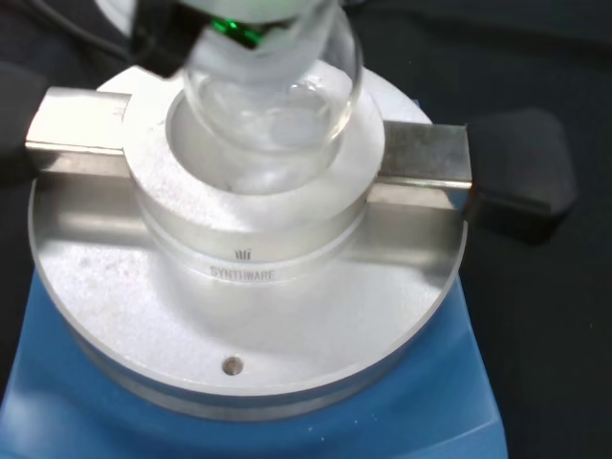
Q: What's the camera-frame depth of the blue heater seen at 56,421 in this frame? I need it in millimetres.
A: ~186 millimeters
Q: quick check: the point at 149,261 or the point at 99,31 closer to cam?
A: the point at 149,261
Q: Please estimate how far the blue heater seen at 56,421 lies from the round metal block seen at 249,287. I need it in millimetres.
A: ~75 millimeters
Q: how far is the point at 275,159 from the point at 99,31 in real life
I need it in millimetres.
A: ~263 millimeters
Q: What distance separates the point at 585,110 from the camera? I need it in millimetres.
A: ~366 millimeters
